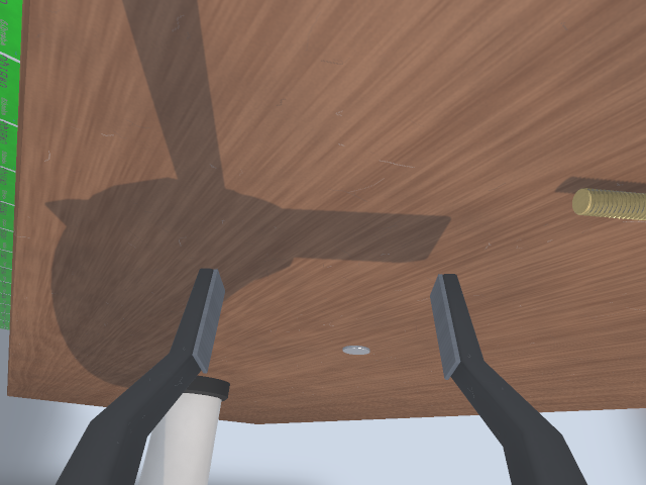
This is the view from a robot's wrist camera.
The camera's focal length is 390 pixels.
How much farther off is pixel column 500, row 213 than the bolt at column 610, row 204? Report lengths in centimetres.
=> Something like 2.4 centimeters.
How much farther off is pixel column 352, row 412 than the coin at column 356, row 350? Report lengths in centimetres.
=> Something like 42.3 centimeters.
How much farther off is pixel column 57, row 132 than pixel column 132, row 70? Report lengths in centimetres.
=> Something like 2.0 centimeters.
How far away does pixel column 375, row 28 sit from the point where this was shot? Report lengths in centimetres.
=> That's 7.9 centimeters.
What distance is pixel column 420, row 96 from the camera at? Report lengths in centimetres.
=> Its depth is about 9.3 centimeters.
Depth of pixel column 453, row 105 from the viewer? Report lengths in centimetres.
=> I'd estimate 9.5 centimeters.
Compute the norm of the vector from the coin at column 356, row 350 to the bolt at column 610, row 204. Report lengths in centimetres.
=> They're about 22.3 centimeters apart.
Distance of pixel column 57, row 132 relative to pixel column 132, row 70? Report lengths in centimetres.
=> 3.9 centimeters
